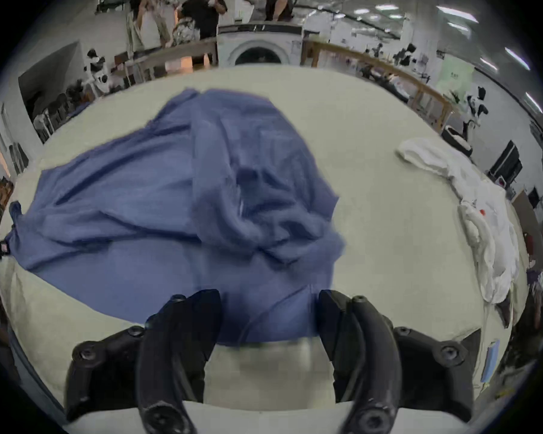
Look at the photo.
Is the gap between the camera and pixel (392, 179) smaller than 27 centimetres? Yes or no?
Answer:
yes
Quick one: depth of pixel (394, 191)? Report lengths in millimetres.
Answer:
about 176 millimetres
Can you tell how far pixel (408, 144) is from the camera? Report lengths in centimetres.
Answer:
about 22 centimetres
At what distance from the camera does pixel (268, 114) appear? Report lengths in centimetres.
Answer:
about 22 centimetres
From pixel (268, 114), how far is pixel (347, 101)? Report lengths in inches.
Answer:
about 10 inches
